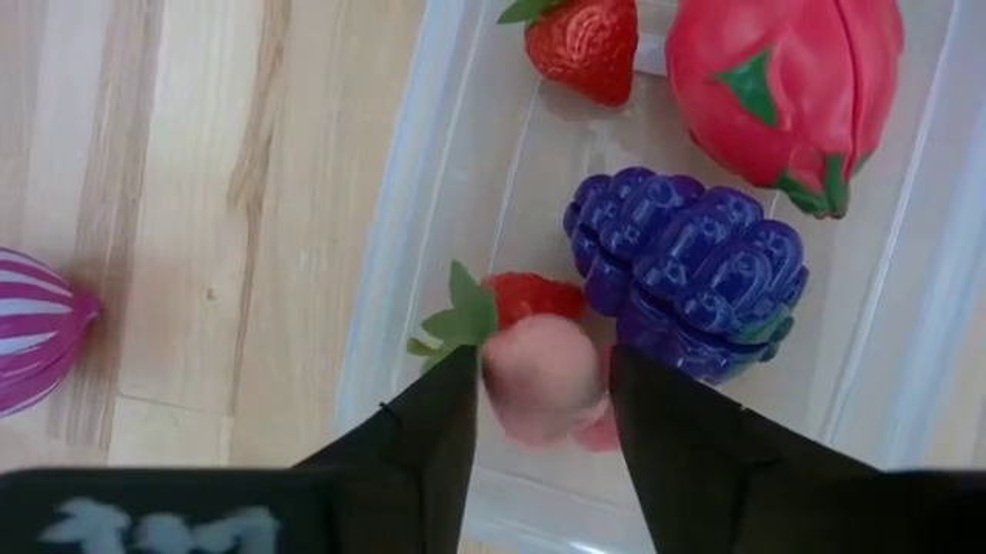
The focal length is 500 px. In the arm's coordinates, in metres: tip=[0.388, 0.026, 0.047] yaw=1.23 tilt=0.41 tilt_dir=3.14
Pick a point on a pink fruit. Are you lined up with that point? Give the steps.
Pink fruit: pixel (46, 313)
Going straight down, the gripper lands at: (541, 363)
Error right in the image ≈ -0.154 m
Error up in the image ≈ 0.008 m
Image right, in the arm's axes = (cos(yaw), sin(yaw)) = (cos(1.23), sin(1.23)) = (0.334, 0.942)
Image up, in the arm's axes = (-sin(yaw), cos(yaw)) = (-0.942, 0.334)
Move = error right × image right + error up × image up = -0.154 × (0.334, 0.942) + 0.008 × (-0.942, 0.334) = (-0.059, -0.142) m
Goal = tip + move = (0.388, 0.026) + (-0.059, -0.142) = (0.329, -0.116) m
Length of the move = √((-0.059)² + (-0.142)²) = 0.154 m
Lined up (within 0.02 m)? 0.154 ≥ 0.02, so no
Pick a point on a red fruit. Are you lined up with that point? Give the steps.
Red fruit: pixel (532, 294)
Going straight down, the gripper lands at: (541, 363)
Error right in the image ≈ -0.003 m
Error up in the image ≈ 0.015 m
Image right, in the arm's axes = (cos(yaw), sin(yaw)) = (cos(1.23), sin(1.23)) = (0.334, 0.942)
Image up, in the arm's axes = (-sin(yaw), cos(yaw)) = (-0.942, 0.334)
Move = error right × image right + error up × image up = -0.003 × (0.334, 0.942) + 0.015 × (-0.942, 0.334) = (-0.015, 0.002) m
Goal = tip + move = (0.388, 0.026) + (-0.015, 0.002) = (0.373, 0.028) m
Length of the move = √((-0.015)² + 0.002²) = 0.015 m
Lined up (within 0.02 m)? 0.015 < 0.02, so yes
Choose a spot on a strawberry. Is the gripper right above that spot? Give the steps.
Strawberry: pixel (580, 36)
Going straight down, the gripper lands at: (541, 363)
Error right in the image ≈ 0.009 m
Error up in the image ≈ 0.084 m
Image right, in the arm's axes = (cos(yaw), sin(yaw)) = (cos(1.23), sin(1.23)) = (0.334, 0.942)
Image up, in the arm's axes = (-sin(yaw), cos(yaw)) = (-0.942, 0.334)
Move = error right × image right + error up × image up = 0.009 × (0.334, 0.942) + 0.084 × (-0.942, 0.334) = (-0.076, 0.037) m
Goal = tip + move = (0.388, 0.026) + (-0.076, 0.037) = (0.312, 0.063) m
Length of the move = √((-0.076)² + 0.037²) = 0.085 m
Lined up (within 0.02 m)? 0.085 ≥ 0.02, so no
